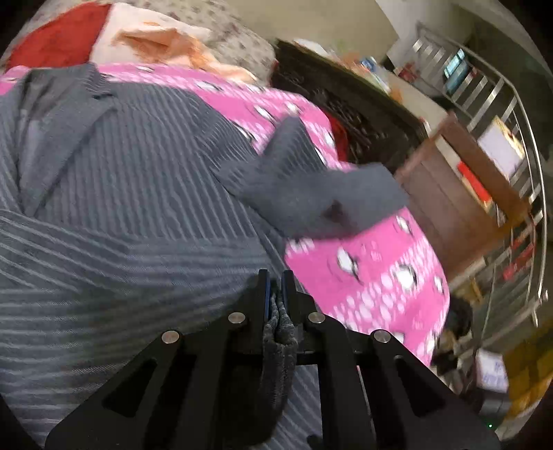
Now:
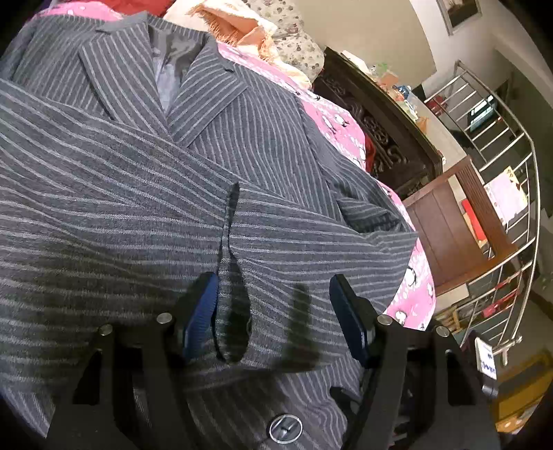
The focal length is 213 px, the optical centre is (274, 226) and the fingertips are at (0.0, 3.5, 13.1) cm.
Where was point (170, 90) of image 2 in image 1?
[29, 150]
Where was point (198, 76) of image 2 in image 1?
[54, 120]
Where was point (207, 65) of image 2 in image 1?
[69, 102]
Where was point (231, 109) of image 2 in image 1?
[90, 141]
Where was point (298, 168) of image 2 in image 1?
[183, 186]
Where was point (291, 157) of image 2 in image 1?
[171, 174]
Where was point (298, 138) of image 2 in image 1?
[180, 145]
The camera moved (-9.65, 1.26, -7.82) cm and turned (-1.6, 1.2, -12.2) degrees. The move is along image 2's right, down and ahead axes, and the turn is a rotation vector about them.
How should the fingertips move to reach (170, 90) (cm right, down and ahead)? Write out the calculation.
In image 1: (29, 150)
Lens distortion: too large to triangulate
Depth by eye: about 14.5 cm
Right of the camera: about -9.2 cm
Down from the camera: about -12.0 cm
From the fingertips = (right, down, depth) - fingertips = (-9.2, -12.0, 14.5) - (0.0, 3.5, 13.1) = (-9.2, -15.5, 1.4) cm
Between the fingers? no
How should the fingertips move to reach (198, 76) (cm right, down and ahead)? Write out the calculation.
In image 1: (54, 120)
Lens distortion: too large to triangulate
Depth by eye: about 16.2 cm
Right of the camera: about -7.4 cm
Down from the camera: about -14.7 cm
From the fingertips = (right, down, depth) - fingertips = (-7.4, -14.7, 16.2) - (0.0, 3.5, 13.1) = (-7.4, -18.2, 3.1) cm
Between the fingers? no
